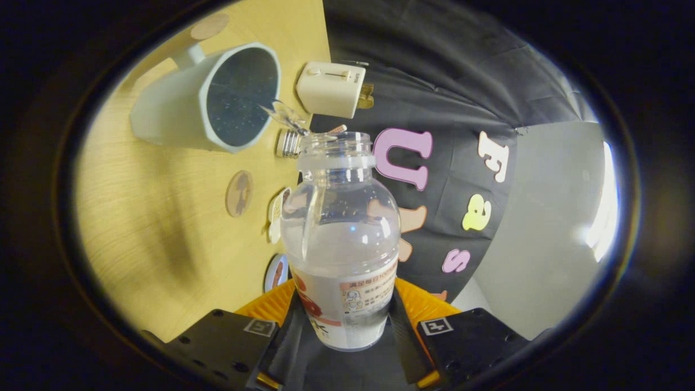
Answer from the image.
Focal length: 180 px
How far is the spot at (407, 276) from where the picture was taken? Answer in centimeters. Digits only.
94.9
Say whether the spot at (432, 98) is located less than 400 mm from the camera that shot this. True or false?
false
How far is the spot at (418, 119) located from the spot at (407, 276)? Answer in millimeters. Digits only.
1000
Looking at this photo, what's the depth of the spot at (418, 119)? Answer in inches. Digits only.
31.9
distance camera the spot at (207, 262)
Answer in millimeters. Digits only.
185
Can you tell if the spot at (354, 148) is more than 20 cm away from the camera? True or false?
false
